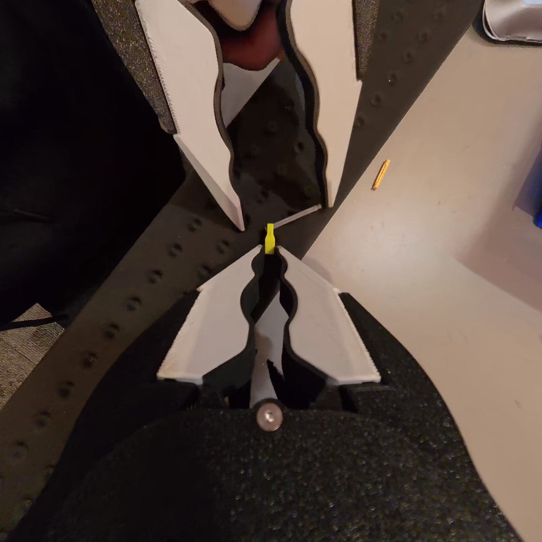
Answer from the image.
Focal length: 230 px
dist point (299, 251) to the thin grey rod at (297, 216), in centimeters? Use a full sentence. Measured point to point, point (299, 251) and the thin grey rod at (297, 216) are 2.4 cm apart.
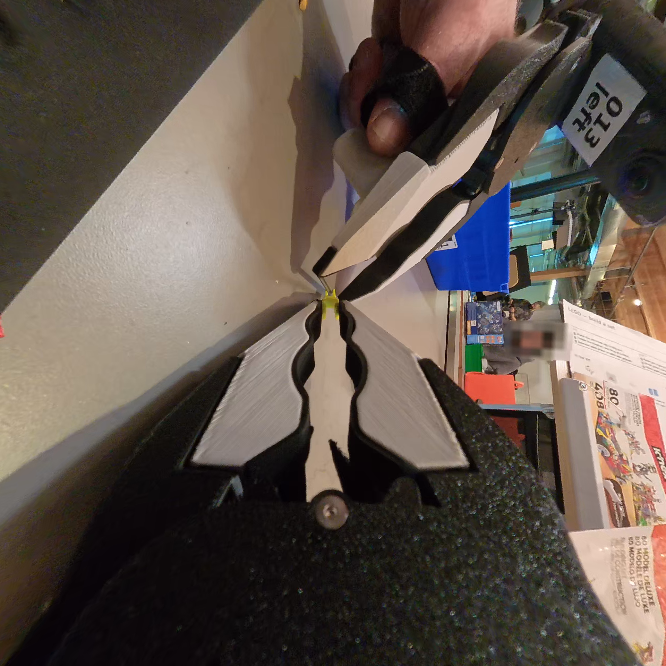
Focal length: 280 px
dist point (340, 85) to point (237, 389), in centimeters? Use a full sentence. Measured point to point, point (340, 85) and point (237, 389) are 22.2 cm apart.
